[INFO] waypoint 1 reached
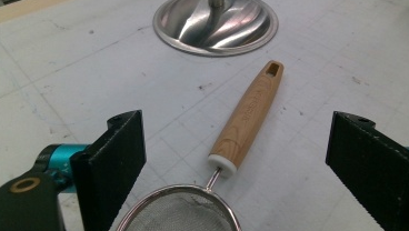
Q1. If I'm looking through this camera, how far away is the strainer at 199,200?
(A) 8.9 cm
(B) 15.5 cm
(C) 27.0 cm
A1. B

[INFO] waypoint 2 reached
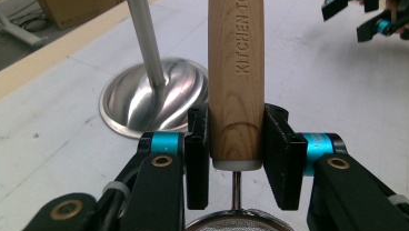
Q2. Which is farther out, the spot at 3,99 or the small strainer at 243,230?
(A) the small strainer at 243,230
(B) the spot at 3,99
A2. B

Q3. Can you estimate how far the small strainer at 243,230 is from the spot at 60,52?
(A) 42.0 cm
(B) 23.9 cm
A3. A

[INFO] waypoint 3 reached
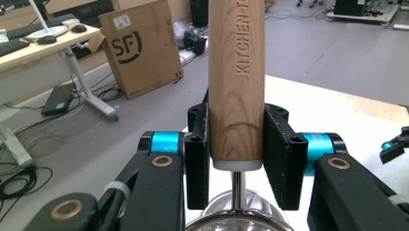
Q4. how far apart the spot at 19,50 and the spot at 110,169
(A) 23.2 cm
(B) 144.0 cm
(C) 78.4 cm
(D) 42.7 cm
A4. C

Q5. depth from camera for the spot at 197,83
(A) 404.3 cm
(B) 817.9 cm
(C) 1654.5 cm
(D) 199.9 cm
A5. D

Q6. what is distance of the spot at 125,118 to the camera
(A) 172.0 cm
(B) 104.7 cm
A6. A

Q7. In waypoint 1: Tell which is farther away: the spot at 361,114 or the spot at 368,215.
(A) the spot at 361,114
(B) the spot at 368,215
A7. A

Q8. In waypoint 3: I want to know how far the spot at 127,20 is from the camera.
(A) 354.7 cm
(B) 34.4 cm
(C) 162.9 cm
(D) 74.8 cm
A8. C

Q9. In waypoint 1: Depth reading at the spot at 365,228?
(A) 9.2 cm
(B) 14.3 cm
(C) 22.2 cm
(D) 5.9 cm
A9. B

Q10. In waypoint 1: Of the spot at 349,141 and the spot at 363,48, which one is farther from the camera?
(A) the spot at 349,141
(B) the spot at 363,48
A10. B

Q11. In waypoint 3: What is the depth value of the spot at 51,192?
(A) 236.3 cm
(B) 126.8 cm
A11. B

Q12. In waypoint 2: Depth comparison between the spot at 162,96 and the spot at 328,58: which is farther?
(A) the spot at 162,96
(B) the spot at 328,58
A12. B

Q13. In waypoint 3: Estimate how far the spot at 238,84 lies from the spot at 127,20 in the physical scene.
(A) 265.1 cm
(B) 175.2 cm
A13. B

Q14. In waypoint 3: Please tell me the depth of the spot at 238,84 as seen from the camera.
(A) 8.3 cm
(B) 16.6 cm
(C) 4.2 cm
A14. A

